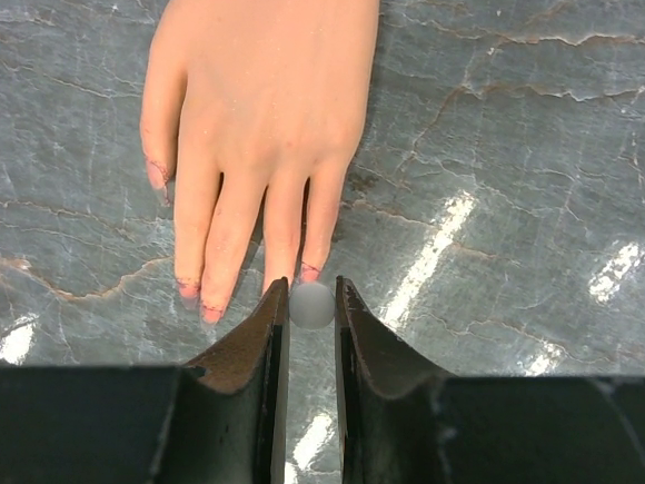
The camera sees the surface at (459,6) at a depth of 172mm.
In camera coordinates, the surface at (127,42) has a depth of 184mm.
The nearer to the camera, of the surface at (267,45) and the surface at (273,354), is the surface at (273,354).
Seen from the camera, the surface at (333,365) lies at a depth of 81mm.
The distance between the camera and the surface at (98,275) comes out to 220mm.
The segment joining the surface at (410,104) and the surface at (98,275) has a length of 173mm.
From where the picture was taken, the surface at (410,104) is about 185mm away.
